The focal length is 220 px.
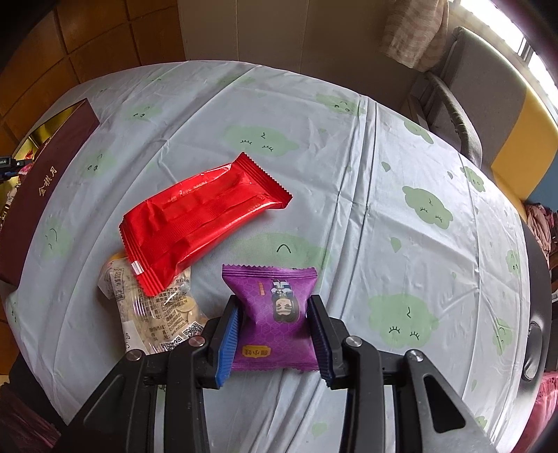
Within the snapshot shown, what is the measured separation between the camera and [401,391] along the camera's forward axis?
0.054m

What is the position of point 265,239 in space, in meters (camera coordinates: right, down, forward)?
(-0.006, -0.003, 0.149)

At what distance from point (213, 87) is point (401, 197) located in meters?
0.271

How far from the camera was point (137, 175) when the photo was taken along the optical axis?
0.163m

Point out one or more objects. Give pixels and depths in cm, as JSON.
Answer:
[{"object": "tablecloth", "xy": [349, 157], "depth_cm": 18.8}, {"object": "purple packet", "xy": [276, 314], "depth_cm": 9.6}]

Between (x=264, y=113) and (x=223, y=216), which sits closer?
(x=223, y=216)

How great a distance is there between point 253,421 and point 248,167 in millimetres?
185

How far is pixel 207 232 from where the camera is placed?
11.7 cm

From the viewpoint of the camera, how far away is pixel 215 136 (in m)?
0.185

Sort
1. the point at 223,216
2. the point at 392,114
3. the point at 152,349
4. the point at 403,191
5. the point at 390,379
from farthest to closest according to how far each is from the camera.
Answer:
the point at 392,114 > the point at 403,191 > the point at 223,216 > the point at 152,349 > the point at 390,379

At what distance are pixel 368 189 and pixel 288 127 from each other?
10.1 centimetres

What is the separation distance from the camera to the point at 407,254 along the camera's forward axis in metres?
0.154

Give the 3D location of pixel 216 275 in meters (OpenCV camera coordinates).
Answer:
(-0.038, 0.021, 0.136)

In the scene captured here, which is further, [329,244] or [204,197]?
[329,244]

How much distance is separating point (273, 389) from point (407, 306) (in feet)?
0.374

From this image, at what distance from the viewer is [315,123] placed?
0.665 ft

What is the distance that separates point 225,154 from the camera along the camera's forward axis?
0.176 meters

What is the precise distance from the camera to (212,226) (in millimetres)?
120
